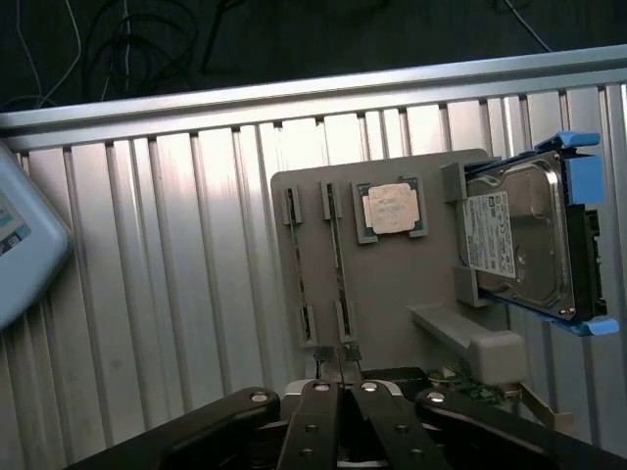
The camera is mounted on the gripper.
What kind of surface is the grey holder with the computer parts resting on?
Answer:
On a ridged metal surface
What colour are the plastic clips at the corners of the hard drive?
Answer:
The plastic clips are blue.
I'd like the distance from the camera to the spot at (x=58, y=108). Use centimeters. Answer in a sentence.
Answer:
That's 33.7 cm.
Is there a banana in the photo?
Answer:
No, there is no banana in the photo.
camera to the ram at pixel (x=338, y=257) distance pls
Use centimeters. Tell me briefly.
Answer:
Looks like 33.3 cm.
